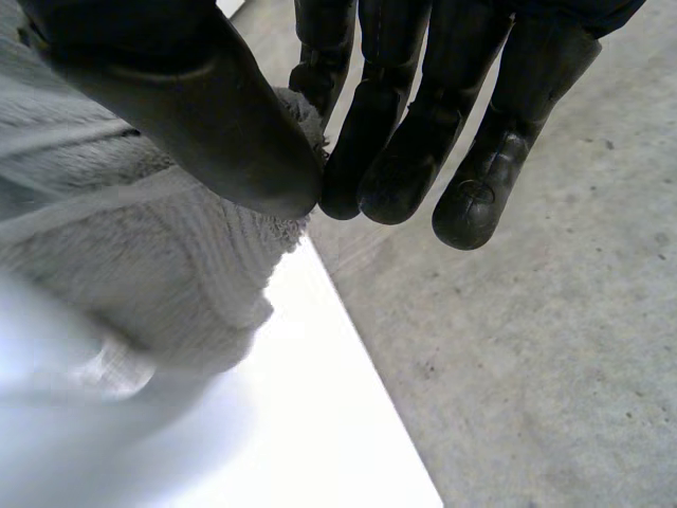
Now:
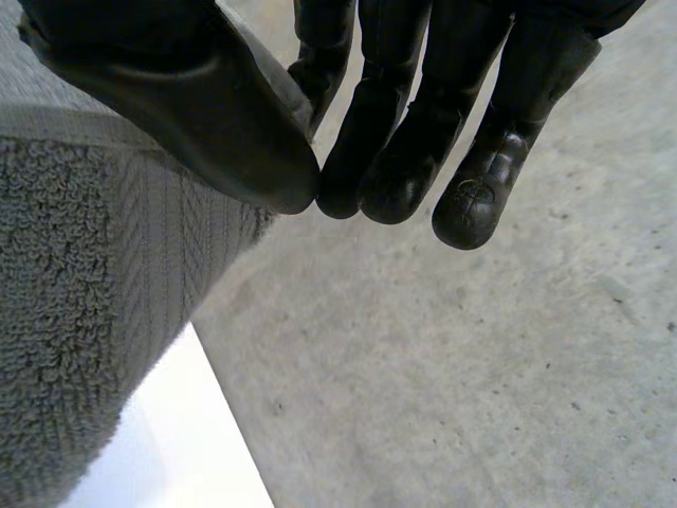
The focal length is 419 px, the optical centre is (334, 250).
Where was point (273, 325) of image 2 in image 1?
[421, 283]
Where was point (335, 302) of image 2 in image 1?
[494, 255]
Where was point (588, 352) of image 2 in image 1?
out of view
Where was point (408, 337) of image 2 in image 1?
[588, 293]
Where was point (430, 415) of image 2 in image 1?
[620, 384]
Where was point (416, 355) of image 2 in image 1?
[599, 313]
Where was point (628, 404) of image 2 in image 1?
out of view
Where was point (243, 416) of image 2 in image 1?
[391, 379]
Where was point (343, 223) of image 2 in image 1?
hidden
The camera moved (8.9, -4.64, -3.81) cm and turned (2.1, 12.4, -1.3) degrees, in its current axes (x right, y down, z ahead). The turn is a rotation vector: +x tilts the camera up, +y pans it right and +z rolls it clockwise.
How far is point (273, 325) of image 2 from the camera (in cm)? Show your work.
Match in image 1: (421, 283)
Lens distortion: small
Without the rotation = (421, 283) rotated by (-2.1, -12.4, 1.3) degrees = (328, 299)
Parallax in x = 328 - 273 = 55 px
Pixels from centre = 328 - 334 = -6 px
Depth = (focal length * move right - pixels from centre * move ahead) / parallax = (419 * 8.9 - (-6) * (-3.81)) / 55 = (3729.1 - 22.86) / 55 = 3706.24 / 55 = 67.4 cm
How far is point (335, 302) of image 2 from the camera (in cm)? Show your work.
Match in image 1: (494, 255)
Lens distortion: small
Without the rotation = (494, 255) rotated by (-2.1, -12.4, 1.3) degrees = (396, 272)
Parallax in x = 396 - 335 = 61 px
Pixels from centre = 396 - 334 = 62 px
Depth = (focal length * move right - pixels from centre * move ahead) / parallax = (419 * 8.9 - 62 * (-3.81)) / 61 = (3729.1 - (-236.22)) / 61 = 3965.32 / 61 = 65.0 cm
